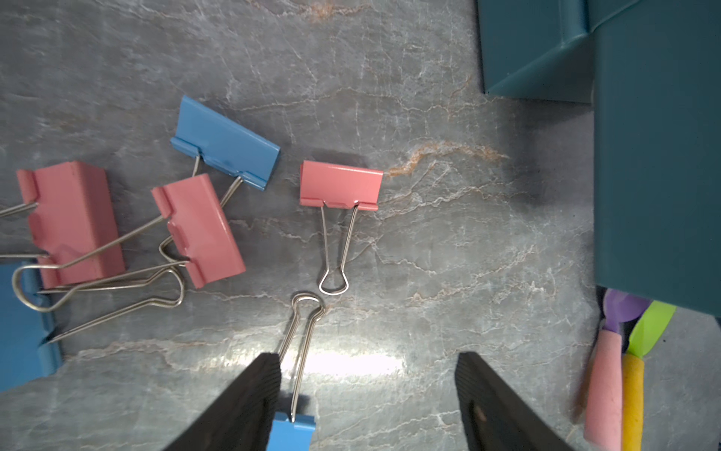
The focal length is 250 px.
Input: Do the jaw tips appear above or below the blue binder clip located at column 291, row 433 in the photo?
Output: above
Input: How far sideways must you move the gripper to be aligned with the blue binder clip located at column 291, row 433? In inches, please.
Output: left by 1.7
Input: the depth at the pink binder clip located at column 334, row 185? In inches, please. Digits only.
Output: 6.2
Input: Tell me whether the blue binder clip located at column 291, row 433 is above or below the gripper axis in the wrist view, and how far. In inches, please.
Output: down by 3.3
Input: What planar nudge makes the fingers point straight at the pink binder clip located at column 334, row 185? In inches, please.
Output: left by 0.7, then up by 1.4
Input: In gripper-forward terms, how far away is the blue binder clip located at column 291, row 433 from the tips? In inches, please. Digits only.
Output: 0.7
